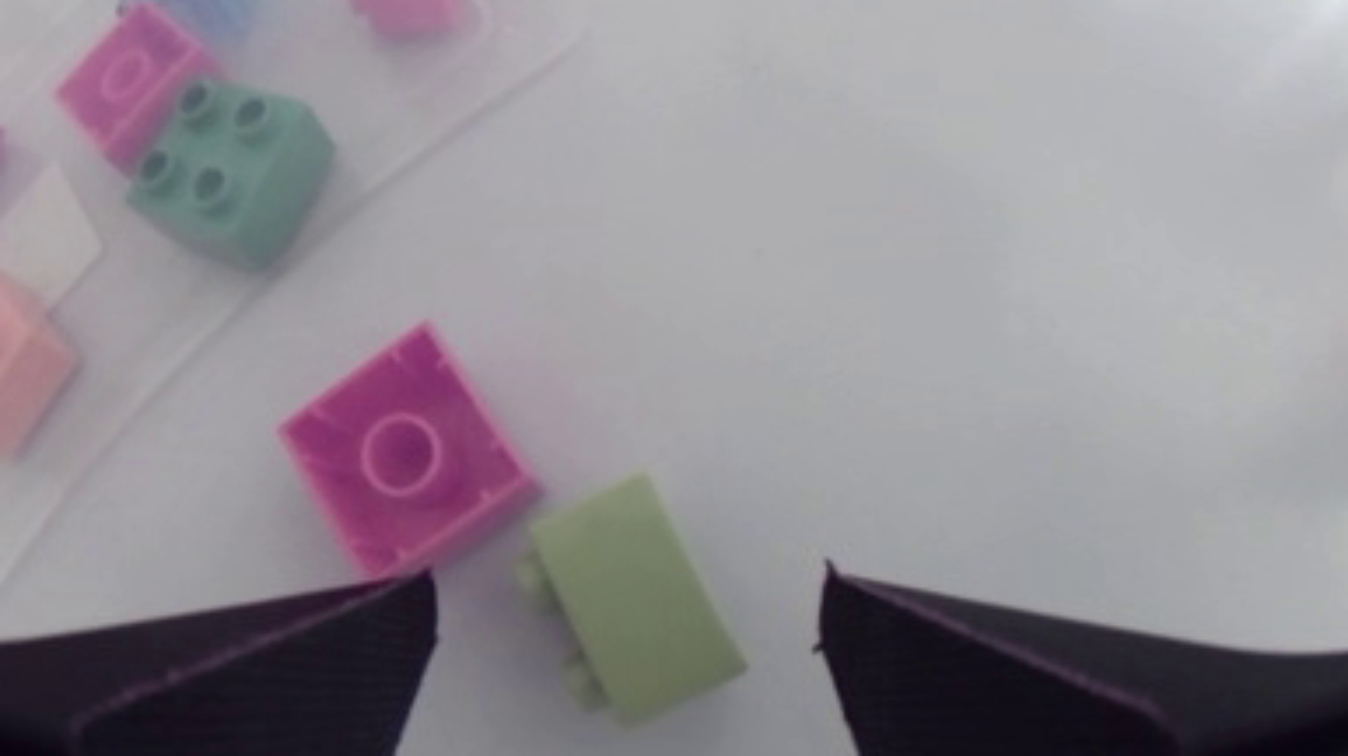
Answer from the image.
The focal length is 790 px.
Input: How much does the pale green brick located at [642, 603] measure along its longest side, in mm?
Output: 30mm
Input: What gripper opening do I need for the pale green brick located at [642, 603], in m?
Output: 0.019m
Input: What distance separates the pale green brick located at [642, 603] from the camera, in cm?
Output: 10.3cm
